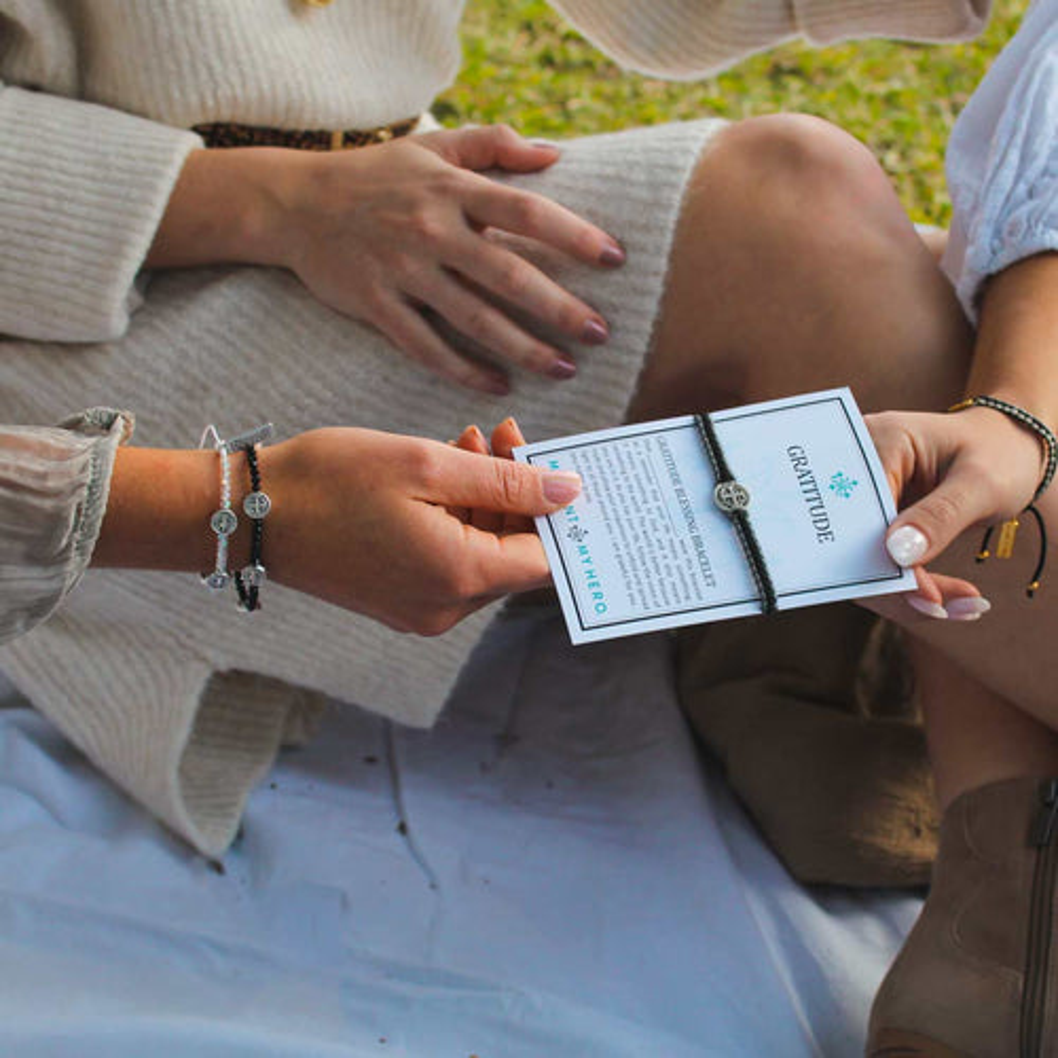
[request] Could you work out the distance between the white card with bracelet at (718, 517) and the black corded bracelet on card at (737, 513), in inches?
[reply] 0.3 in
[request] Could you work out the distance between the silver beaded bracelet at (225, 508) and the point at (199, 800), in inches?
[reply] 8.6 in
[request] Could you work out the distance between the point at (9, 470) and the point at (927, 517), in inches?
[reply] 13.8 in
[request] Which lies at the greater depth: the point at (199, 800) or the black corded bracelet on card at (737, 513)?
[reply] the point at (199, 800)
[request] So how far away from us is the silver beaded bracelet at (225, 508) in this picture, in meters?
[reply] 0.734 m
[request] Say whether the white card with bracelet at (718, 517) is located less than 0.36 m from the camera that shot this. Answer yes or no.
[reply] no
